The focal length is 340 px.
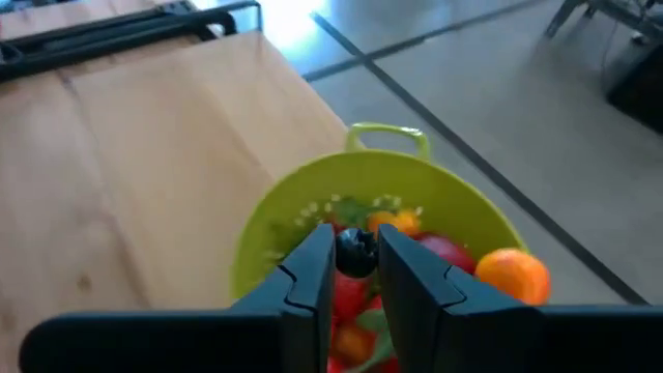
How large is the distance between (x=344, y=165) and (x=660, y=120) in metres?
2.552

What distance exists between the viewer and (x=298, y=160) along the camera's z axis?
284 mm

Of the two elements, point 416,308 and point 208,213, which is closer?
point 416,308

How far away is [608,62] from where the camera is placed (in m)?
2.282

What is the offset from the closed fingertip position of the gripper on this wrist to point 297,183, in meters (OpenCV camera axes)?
(-0.028, -0.019, 0.084)

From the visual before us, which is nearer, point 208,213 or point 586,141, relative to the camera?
point 208,213

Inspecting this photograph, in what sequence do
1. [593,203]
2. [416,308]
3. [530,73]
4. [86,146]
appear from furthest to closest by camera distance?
[530,73] > [593,203] > [86,146] > [416,308]

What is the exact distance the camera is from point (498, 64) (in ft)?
6.997

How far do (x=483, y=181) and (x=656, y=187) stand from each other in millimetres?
915

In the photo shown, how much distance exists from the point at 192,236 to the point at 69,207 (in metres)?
0.260

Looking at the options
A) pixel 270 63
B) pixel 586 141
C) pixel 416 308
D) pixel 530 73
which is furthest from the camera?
pixel 530 73

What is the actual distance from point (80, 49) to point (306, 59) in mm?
1549

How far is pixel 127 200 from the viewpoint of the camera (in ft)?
0.810

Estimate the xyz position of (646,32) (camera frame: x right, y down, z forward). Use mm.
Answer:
(2063, -983, 2174)

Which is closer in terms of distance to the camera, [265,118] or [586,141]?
[265,118]

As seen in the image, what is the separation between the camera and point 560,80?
2.107m

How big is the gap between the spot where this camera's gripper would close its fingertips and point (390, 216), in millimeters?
100

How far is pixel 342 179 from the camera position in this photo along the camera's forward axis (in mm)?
210

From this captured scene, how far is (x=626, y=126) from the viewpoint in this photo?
6.275ft

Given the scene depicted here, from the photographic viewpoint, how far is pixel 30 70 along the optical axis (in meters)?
0.503

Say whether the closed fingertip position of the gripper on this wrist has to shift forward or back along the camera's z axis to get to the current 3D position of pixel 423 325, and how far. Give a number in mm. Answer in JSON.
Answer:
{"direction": "back", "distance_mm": 38}

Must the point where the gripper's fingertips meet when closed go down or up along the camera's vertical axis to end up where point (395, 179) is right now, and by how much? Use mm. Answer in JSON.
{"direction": "up", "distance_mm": 22}

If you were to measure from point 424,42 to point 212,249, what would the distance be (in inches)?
90.04

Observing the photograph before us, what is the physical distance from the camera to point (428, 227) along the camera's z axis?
21.7 centimetres

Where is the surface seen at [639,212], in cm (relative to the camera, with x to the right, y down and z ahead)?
(145.5, 13.3, 156.4)

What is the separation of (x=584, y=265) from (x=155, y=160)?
1659mm

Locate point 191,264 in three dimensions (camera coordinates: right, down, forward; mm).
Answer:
(-92, 54, 225)
